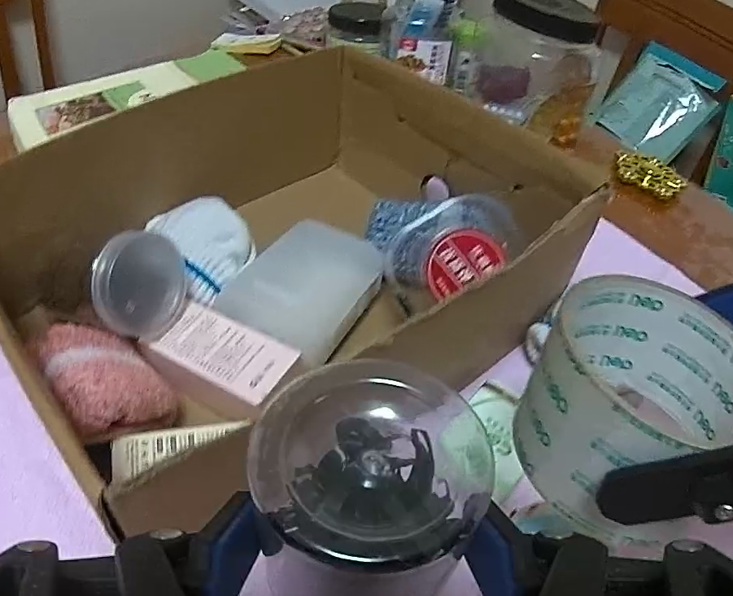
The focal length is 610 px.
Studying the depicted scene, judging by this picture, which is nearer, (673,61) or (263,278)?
(263,278)

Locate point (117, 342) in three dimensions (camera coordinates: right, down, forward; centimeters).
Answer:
(-12.0, 2.0, 27.6)

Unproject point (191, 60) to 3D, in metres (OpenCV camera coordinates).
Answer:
(-0.172, -0.240, 0.557)

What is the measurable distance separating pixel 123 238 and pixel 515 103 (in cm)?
32.4

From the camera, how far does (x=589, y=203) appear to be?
0.287 meters

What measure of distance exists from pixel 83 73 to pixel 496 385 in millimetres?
1271

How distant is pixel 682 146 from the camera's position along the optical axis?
84.4cm

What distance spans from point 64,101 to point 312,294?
34.5 cm

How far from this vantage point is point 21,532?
23.1cm

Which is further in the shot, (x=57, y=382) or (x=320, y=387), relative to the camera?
(x=57, y=382)

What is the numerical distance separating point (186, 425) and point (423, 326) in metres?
0.126

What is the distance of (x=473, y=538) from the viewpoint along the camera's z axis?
0.380ft

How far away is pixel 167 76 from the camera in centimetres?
52.9

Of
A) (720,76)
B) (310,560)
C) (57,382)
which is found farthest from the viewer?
(720,76)

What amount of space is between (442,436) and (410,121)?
28.5cm

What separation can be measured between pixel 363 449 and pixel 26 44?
125.1cm

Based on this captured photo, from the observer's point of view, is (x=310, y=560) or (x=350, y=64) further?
(x=350, y=64)

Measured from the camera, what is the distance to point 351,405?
135 mm

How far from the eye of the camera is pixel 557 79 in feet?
1.431

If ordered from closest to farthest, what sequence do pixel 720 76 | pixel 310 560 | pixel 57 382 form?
pixel 310 560, pixel 57 382, pixel 720 76

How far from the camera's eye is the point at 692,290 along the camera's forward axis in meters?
0.402

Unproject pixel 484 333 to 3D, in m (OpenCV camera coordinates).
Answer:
(0.054, 0.016, 0.277)

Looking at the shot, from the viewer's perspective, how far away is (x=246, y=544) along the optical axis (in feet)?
0.380
